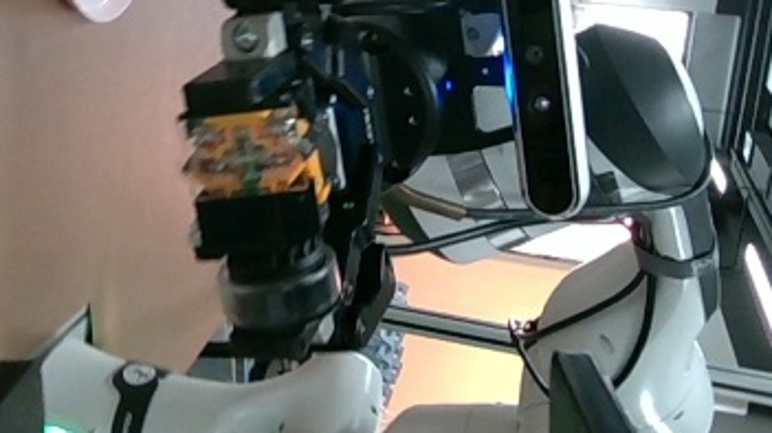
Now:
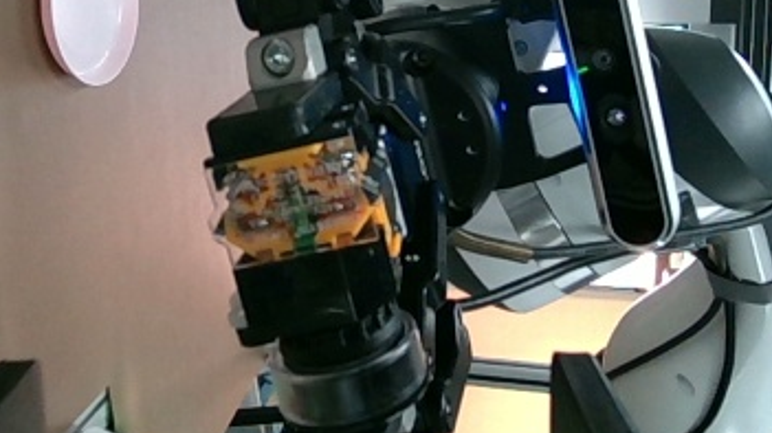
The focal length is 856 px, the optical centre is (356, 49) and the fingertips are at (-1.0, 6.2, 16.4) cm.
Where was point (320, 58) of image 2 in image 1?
[280, 39]
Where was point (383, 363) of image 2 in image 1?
[305, 283]
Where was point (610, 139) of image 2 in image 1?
[535, 122]
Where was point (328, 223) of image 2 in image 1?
[270, 172]
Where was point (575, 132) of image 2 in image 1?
[508, 113]
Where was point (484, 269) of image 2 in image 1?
[426, 222]
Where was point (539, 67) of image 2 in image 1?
[487, 52]
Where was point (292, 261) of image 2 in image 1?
[240, 198]
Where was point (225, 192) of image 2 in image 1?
[193, 140]
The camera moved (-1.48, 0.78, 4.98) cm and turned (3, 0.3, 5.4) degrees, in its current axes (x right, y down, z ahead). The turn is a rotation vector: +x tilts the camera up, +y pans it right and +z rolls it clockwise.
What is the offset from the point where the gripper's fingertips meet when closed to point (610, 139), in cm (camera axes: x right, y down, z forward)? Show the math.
Match in image 1: (535, 122)
Lens distortion: small
Corrected for the turn = (535, 122) rotated by (-3, -0.3, -5.4) degrees = (539, 150)
Disparity in x = 539 - 610 = -71 px
Pixels from centre = 539 - 356 = 183 px
Depth = (focal length * move right - pixels from centre * move ahead) / disparity = (856 * (-1.48) - 183 * 4.98) / (-71) = (-1266.88 - 911.34) / (-71) = -2178.22 / (-71) = 30.7 cm
Right of the camera = (x - centre x) * depth / focal length = (610 - 356) * 30.7 / 856 = 9.1 cm
Down from the camera = (y - centre y) * depth / focal length = (139 - 49) * 30.7 / 856 = 3.2 cm
From the fingertips = (right, down, depth) - fingertips = (9.1, 3.2, 30.7) - (-1.0, 6.2, 16.4) = (10.1, -3.0, 14.3) cm
If I closed now, would that point be between the fingertips? no
